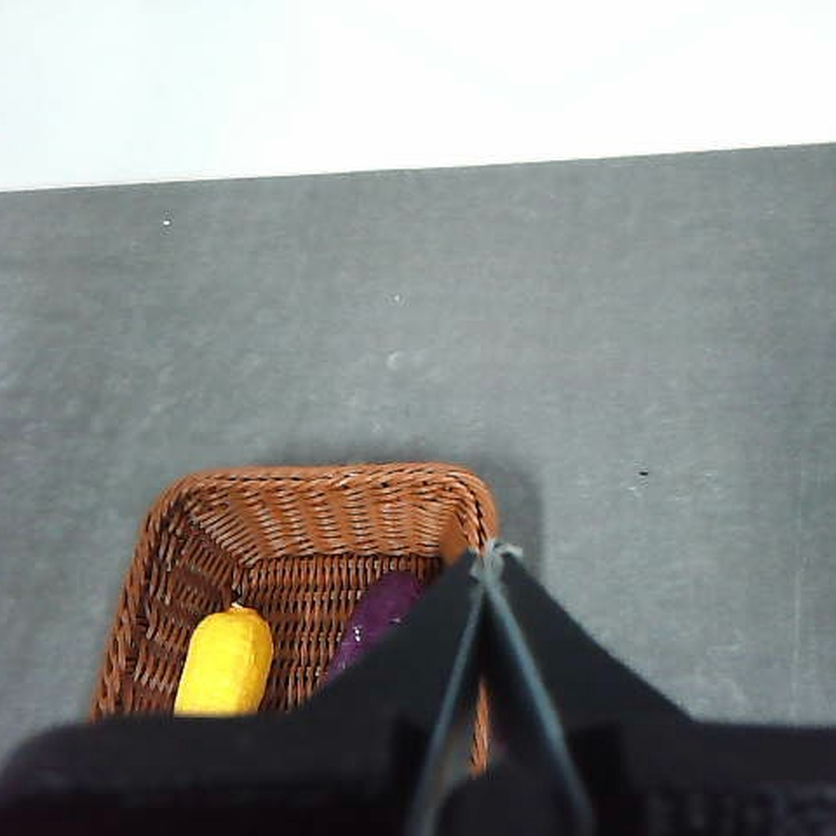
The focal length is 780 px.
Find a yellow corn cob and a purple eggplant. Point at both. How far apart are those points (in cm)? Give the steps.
Yellow corn cob: at (227, 666), depth ≈ 39.5 cm
Purple eggplant: at (385, 601), depth ≈ 40.4 cm
Difference across the image ≈ 8.3 cm
Depth difference = 40.4 − 39.5 = 0.9 cm
Straight-line distance = √(difference across the image² + depth difference²) = √(8.3² + 0.9²) = 8.3 cm
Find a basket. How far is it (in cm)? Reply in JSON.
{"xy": [284, 540], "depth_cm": 45.9}
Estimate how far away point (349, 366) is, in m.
0.557
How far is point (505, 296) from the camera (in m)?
0.576
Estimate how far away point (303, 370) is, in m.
0.559
